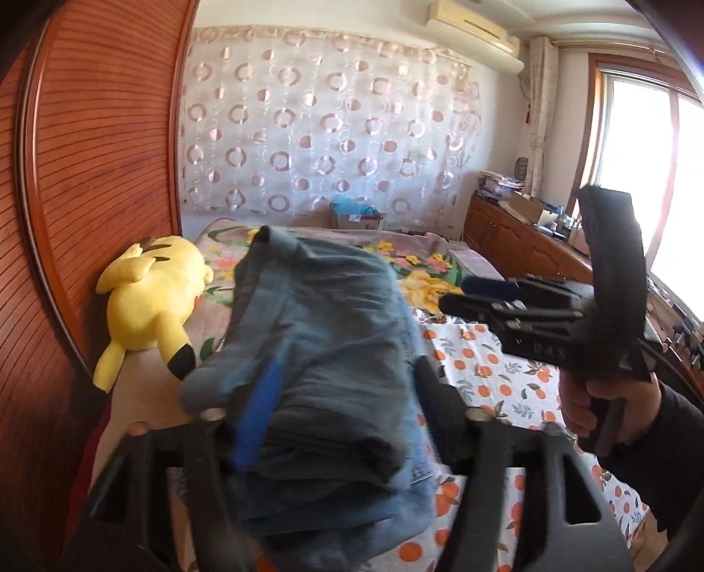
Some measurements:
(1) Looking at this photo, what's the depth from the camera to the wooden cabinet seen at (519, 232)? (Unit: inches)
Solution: 61.6
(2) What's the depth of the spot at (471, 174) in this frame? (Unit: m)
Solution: 1.910
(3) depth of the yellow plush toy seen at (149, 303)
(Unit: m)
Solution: 0.432
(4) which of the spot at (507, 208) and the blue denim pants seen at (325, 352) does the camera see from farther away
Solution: spot at (507, 208)
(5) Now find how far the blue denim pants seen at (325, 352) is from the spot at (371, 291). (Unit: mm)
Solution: 72
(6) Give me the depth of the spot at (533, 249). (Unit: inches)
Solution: 56.8
